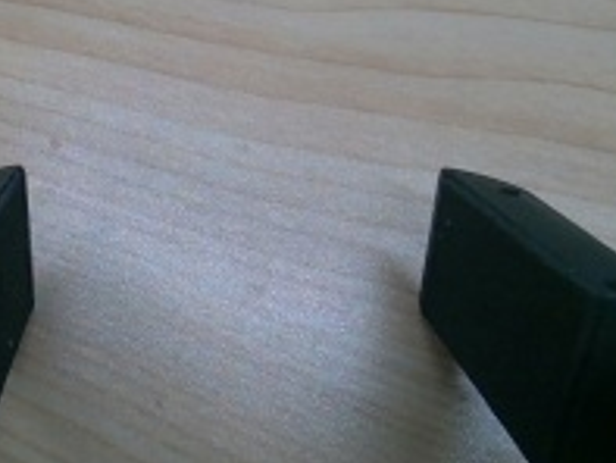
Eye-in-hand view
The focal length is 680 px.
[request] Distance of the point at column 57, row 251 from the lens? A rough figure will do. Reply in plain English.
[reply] 106 millimeters from the camera.
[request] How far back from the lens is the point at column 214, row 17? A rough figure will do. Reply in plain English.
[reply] The camera is 132 millimeters from the point at column 214, row 17.
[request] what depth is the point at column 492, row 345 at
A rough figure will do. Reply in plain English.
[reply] It's roughly 84 millimeters from the lens.
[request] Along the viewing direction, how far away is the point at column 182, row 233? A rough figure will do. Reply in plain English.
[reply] Close to 111 millimeters.
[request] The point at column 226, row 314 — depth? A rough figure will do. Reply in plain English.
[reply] I'd say 106 millimeters.
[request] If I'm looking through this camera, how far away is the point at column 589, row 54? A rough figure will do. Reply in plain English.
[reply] Roughly 142 millimeters from the viewpoint.
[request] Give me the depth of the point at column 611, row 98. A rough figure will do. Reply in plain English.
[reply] Estimated at 138 millimeters.
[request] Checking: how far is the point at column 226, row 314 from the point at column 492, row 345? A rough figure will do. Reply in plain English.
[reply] Looks like 40 millimeters.
